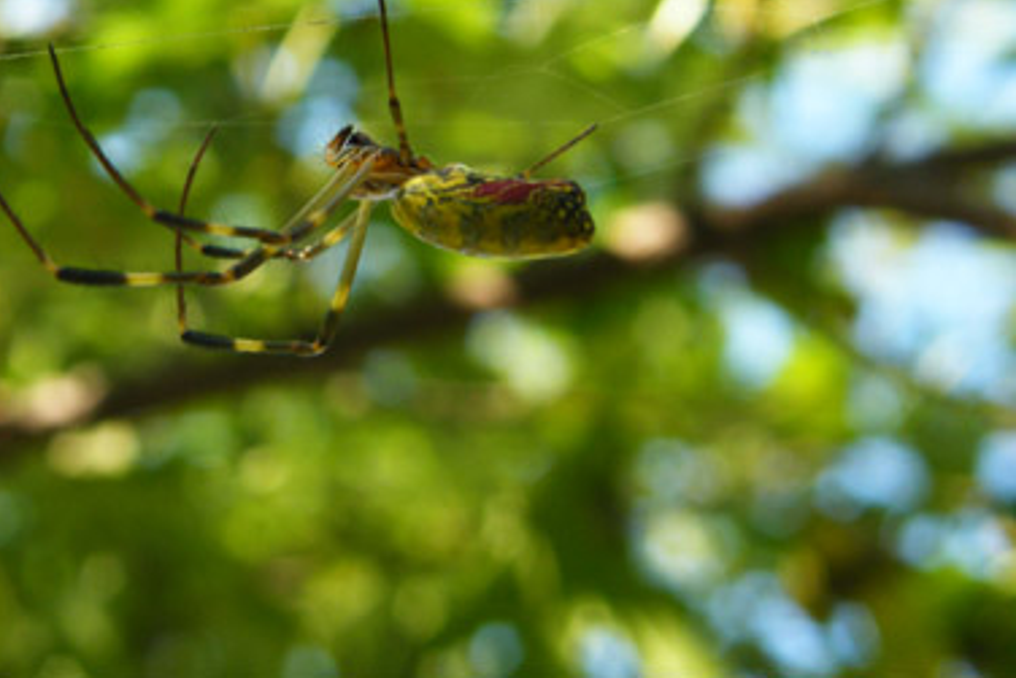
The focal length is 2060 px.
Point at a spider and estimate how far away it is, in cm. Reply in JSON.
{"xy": [358, 179], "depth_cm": 20.1}
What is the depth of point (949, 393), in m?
0.272
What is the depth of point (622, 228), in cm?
28.0
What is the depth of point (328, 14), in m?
0.235
